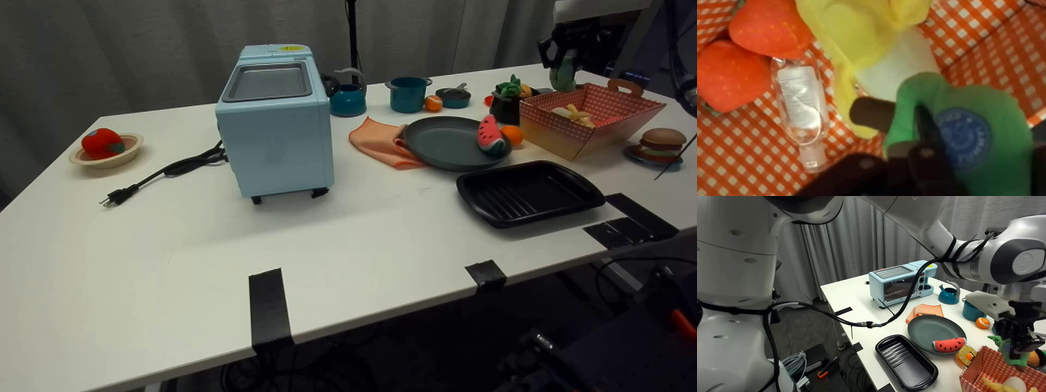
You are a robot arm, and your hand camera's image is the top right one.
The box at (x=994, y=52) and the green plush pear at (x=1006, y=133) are 14.2 cm apart.
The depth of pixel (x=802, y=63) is 32.3 cm.
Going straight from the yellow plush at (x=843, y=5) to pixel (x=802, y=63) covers 10.3 cm.
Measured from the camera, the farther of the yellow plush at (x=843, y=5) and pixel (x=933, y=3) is pixel (x=933, y=3).
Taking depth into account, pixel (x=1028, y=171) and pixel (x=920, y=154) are 3.1 cm apart.
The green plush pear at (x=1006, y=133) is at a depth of 14.2 cm.
